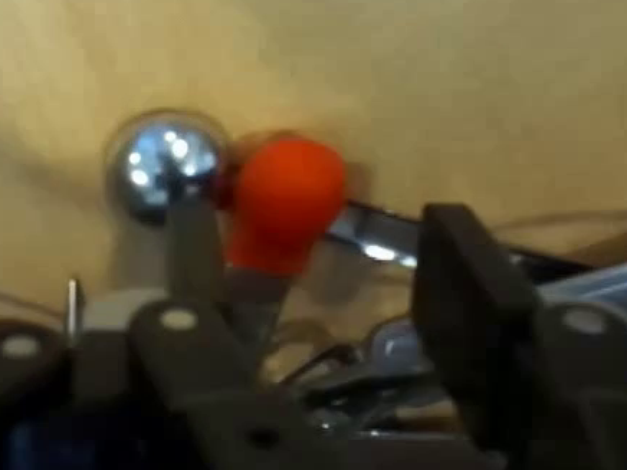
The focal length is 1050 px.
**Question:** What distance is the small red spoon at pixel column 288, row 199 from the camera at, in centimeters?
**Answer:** Around 17.9 cm.

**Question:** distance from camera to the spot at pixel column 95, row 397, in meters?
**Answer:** Around 0.118 m.

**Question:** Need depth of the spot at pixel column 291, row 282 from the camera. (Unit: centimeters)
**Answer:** Around 19.3 cm.

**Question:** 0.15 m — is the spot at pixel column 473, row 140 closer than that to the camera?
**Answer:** No.

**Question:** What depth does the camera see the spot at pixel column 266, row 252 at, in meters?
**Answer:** Around 0.184 m.

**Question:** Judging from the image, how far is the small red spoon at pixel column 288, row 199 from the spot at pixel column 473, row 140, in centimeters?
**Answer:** Around 3.7 cm.

